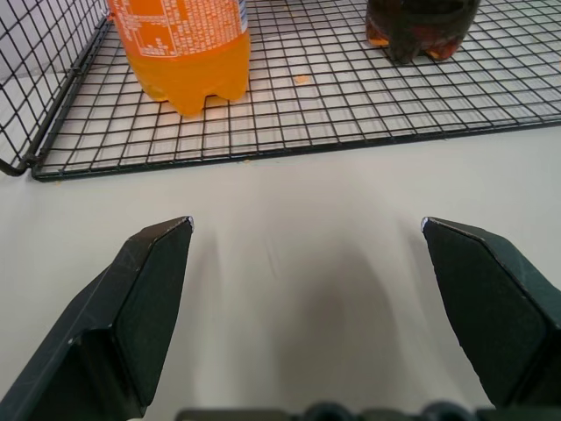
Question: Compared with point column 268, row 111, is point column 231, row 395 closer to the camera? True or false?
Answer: true

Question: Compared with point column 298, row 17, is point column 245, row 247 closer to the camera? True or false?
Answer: true

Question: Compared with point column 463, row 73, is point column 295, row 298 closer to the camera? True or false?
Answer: true

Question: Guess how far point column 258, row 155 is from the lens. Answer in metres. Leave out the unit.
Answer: 0.158

